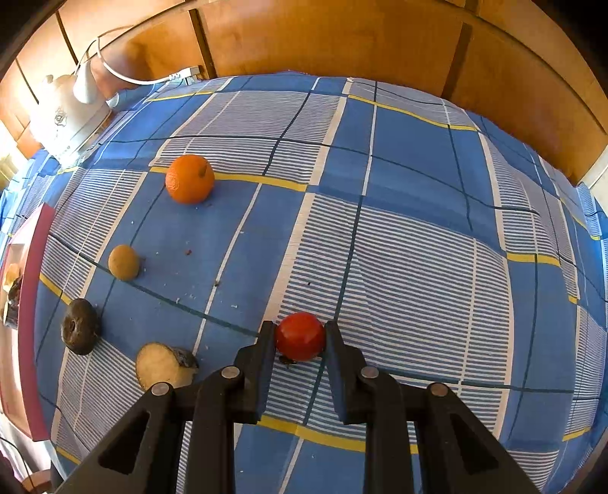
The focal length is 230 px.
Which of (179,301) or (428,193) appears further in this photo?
(428,193)

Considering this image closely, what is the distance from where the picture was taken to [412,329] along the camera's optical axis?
0.413 feet

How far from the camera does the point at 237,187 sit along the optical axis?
17.1 cm

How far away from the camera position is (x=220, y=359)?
0.124 meters

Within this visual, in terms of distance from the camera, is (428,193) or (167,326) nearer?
(167,326)

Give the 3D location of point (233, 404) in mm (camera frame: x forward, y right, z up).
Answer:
(66, -22, -46)

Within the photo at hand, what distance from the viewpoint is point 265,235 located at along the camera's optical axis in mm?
154

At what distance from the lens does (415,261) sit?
5.59 inches

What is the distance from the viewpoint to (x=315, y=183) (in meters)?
0.167

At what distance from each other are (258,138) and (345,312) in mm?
168

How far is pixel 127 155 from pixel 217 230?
190 millimetres

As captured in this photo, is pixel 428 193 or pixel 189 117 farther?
pixel 189 117

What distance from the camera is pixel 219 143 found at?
0.192 metres

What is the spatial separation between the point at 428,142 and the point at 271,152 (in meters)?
0.156

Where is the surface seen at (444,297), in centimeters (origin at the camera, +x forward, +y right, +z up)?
(13.2, 9.6, -2.1)

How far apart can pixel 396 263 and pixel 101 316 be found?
22.7 centimetres

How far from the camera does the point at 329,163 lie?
173 millimetres
